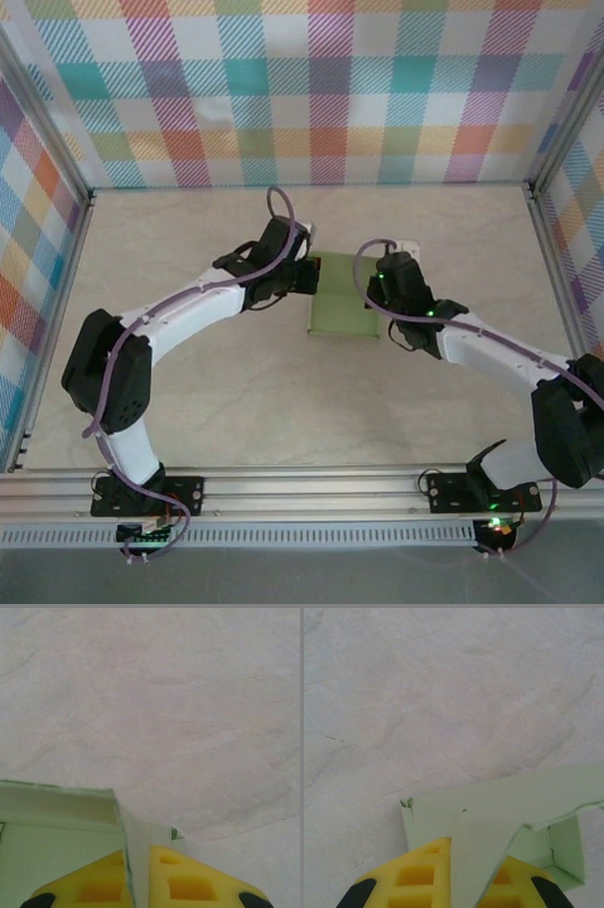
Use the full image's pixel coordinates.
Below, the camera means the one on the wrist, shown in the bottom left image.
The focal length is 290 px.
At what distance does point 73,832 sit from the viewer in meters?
0.21

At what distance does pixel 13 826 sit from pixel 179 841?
5.03 inches

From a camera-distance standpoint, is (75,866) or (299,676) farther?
(299,676)

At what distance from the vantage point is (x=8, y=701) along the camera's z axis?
0.32 m

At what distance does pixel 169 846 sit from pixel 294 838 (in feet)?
0.30

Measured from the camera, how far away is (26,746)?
289 mm

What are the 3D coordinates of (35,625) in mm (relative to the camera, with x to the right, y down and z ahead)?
(-150, -175, 373)

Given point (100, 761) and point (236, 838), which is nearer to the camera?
point (236, 838)

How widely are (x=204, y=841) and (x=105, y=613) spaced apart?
299 mm

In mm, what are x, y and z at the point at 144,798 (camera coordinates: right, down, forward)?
(-5, 34, 249)

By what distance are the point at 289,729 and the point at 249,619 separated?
14.5 centimetres

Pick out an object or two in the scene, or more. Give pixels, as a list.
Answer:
- paper box (18, 800)

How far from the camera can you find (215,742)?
0.859 feet

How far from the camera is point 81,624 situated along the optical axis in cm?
36.0

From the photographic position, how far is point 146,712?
0.940 ft

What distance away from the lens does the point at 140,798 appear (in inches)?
9.79

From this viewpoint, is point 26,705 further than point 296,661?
Yes

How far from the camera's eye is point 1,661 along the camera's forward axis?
35.1 centimetres
